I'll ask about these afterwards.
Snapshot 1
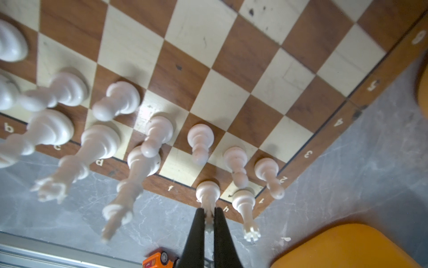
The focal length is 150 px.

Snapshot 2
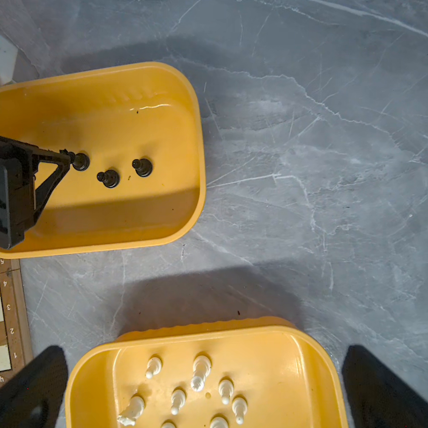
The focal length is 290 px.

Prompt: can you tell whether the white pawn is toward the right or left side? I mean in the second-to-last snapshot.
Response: Left

